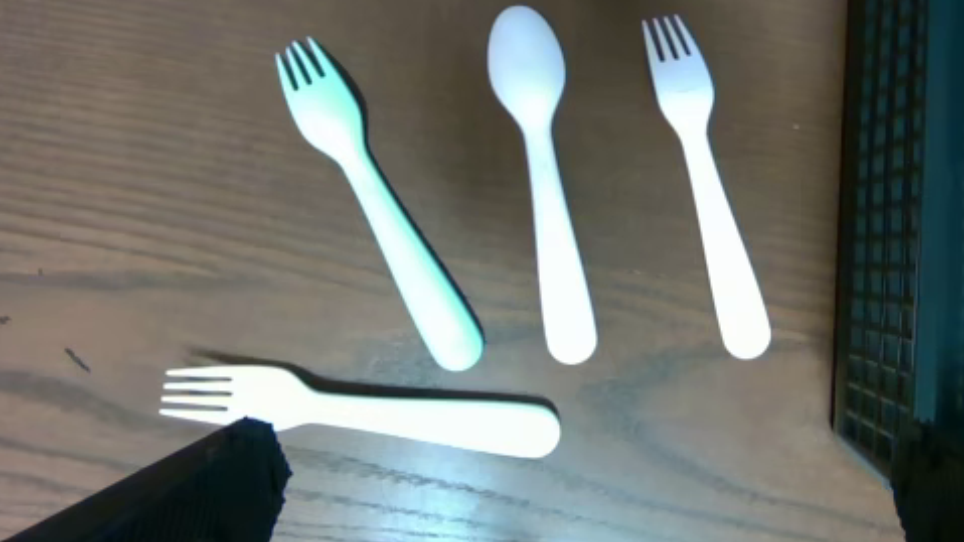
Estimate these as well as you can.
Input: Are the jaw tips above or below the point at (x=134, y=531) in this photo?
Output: above
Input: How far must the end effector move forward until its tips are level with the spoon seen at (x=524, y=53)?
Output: approx. 0.220 m
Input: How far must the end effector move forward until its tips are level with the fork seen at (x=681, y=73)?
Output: approx. 0.224 m
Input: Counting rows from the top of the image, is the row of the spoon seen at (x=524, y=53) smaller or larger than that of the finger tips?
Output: smaller
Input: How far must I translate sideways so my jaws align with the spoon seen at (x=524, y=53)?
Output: left by 0.024 m
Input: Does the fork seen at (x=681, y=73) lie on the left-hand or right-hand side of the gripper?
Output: right
